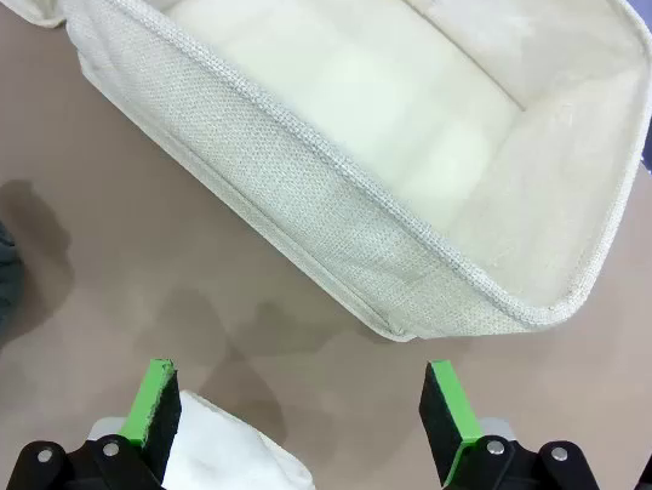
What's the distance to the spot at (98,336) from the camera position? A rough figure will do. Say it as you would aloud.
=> Two hundred eighteen millimetres.
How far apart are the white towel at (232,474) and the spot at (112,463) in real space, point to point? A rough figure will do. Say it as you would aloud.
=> Eighty-seven millimetres.
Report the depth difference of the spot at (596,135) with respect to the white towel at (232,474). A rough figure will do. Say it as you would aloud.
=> Twenty-seven millimetres.
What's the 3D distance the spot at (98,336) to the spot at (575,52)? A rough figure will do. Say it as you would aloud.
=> Three hundred thirty-one millimetres.
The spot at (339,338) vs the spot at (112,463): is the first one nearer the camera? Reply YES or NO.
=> NO.
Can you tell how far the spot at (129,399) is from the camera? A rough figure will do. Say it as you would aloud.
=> Two hundred seventeen millimetres.
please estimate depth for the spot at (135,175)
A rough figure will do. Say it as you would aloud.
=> Two hundred thirty-two millimetres.
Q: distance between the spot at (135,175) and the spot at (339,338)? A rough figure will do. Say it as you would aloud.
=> One hundred fifty millimetres.
